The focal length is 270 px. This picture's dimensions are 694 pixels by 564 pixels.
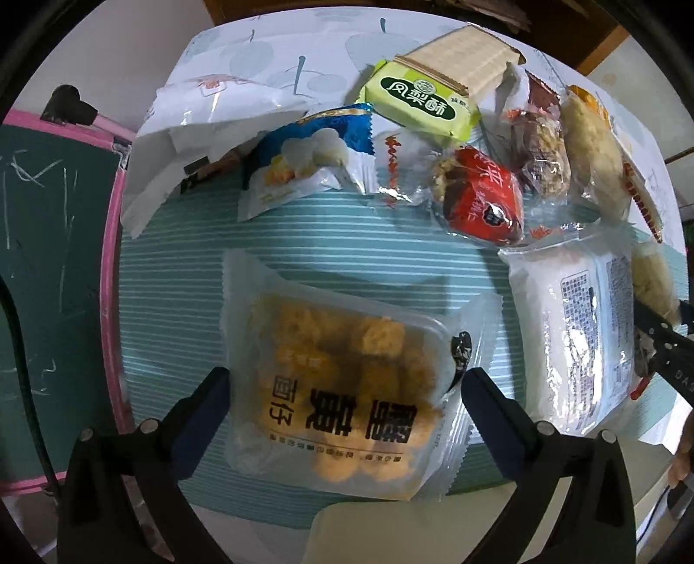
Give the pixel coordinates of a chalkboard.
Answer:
(48, 260)

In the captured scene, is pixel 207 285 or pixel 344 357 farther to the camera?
pixel 207 285

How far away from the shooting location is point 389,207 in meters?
0.12

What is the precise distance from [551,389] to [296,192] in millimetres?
162

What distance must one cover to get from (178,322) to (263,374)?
68mm

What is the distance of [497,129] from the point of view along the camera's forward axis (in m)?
0.12

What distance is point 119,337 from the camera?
0.404 ft

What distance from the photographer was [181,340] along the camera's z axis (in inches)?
4.83

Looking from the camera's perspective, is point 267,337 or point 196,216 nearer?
point 267,337

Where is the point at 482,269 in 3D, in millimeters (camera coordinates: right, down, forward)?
(69, -12, 121)

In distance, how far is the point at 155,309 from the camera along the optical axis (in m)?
0.12

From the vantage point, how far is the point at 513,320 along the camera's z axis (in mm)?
120

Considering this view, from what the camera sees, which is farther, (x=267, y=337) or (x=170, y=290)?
(x=170, y=290)

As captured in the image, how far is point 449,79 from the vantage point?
109 millimetres

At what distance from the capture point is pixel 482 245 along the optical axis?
0.12m

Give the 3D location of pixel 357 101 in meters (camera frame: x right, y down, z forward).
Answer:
(0.007, -0.105, 0.118)

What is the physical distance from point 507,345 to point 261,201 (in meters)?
0.15

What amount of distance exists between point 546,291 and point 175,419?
161mm
